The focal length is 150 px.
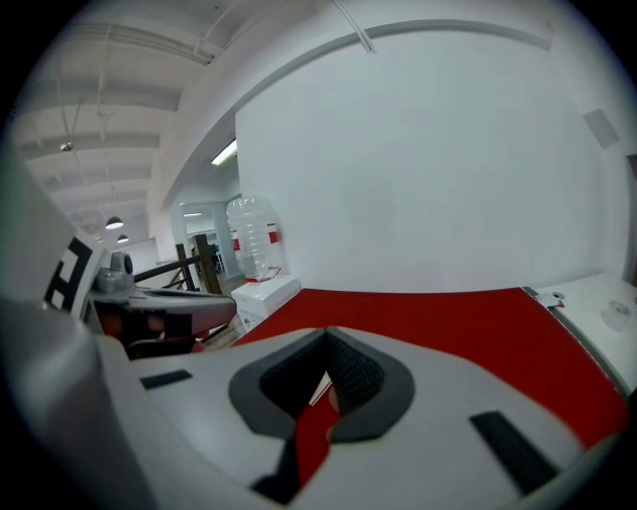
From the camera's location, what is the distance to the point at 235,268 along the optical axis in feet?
14.618

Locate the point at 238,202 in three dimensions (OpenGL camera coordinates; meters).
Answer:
(-0.395, 0.258, -0.685)

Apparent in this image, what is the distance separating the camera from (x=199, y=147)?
119.0cm

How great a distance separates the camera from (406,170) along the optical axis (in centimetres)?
52.7

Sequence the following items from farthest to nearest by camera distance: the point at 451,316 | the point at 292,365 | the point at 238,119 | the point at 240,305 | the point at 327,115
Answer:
the point at 238,119, the point at 240,305, the point at 327,115, the point at 451,316, the point at 292,365

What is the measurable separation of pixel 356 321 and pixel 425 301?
310mm

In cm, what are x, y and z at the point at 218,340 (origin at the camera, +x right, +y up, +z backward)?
(-128.6, -110.3, -162.1)

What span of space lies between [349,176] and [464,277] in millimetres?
690

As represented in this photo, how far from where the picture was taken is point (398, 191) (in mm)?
565

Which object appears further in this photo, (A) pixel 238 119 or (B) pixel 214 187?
(B) pixel 214 187

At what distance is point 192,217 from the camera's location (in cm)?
366.4

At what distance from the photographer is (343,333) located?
9.5cm

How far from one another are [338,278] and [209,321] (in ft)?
2.337

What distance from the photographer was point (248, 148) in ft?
2.861

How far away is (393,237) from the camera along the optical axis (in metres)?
0.623

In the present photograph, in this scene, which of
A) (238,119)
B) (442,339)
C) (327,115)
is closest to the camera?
(442,339)

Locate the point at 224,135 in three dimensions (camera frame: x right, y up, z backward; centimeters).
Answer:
(-94.8, 118.5, -115.3)

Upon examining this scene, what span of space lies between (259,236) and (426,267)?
2.610 ft

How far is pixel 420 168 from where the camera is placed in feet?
1.633

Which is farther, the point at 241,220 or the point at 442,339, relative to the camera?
the point at 241,220

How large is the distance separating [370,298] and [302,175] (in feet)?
2.331

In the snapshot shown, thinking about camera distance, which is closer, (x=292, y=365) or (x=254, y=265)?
(x=292, y=365)

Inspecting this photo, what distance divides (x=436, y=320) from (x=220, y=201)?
523.4 cm
